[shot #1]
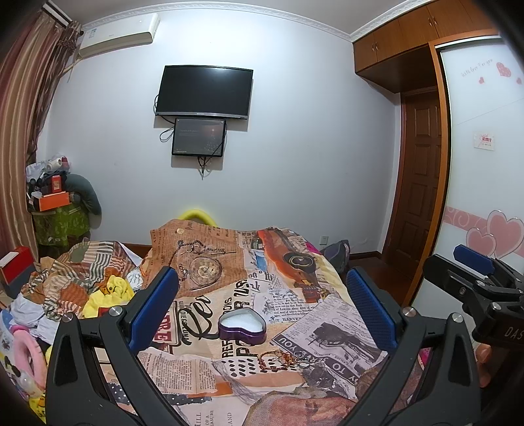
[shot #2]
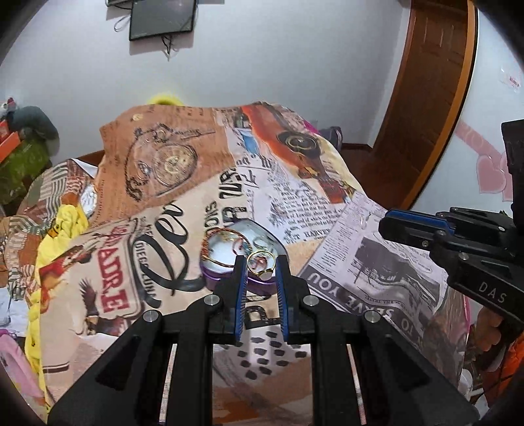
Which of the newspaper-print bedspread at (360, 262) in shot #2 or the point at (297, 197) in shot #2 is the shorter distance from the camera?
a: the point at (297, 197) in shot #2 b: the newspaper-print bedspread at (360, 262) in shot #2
b
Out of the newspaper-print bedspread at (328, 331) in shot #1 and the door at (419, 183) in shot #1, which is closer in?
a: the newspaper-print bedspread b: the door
a
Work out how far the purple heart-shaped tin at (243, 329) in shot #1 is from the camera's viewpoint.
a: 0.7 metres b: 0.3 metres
b
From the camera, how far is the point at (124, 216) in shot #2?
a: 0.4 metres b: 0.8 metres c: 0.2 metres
a
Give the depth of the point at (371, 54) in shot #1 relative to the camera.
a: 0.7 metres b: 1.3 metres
b
